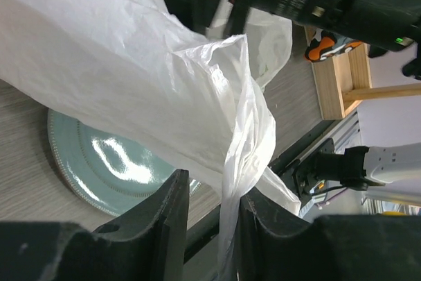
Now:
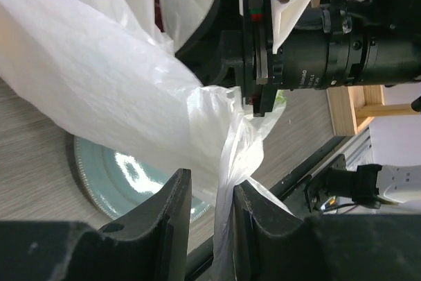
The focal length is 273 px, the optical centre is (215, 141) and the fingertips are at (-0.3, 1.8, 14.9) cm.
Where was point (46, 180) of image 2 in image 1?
[19, 166]
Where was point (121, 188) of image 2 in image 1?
[101, 173]
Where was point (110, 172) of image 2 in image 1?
[88, 157]
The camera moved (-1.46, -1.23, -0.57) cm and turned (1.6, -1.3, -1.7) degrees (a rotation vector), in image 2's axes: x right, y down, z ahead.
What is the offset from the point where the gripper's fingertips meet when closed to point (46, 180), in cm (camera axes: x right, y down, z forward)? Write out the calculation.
In image 1: (19, 166)
Lens distortion: small
Without the rotation = (19, 166) rotated by (-1.6, 1.3, 1.7) degrees = (27, 168)
Parallax in x = 27 - 46 = -19 px
Pixels from centre = 27 - 215 = -188 px
Depth = (focal length * move right - pixels from centre * move ahead) / parallax = (273 * (-1.46) - (-188) * (-0.57)) / (-19) = (-398.58 - 107.16) / (-19) = -505.74 / (-19) = 26.6 cm
Right of the camera ~ -16.7 cm
Down from the camera ~ 3.8 cm
From the fingertips = (right, down, depth) - fingertips = (-16.7, 3.8, 26.6) - (-0.3, 1.8, 14.9) = (-16.4, 2.0, 11.7) cm
Would closing now pinch that exact spot? no
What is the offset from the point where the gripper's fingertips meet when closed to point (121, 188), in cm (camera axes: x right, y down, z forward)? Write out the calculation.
In image 1: (101, 173)
Lens distortion: small, but the point shifts too little to triangulate reliably
Depth ~ 30.4 cm
Right of the camera = (x - centre x) * depth / focal length = (121 - 215) * 30.4 / 273 = -10.5 cm
Down from the camera = (y - centre y) * depth / focal length = (188 - 141) * 30.4 / 273 = 5.2 cm
From the fingertips = (right, down, depth) - fingertips = (-10.5, 5.2, 30.4) - (-0.3, 1.8, 14.9) = (-10.2, 3.4, 15.5) cm
Would closing now pinch that exact spot? no
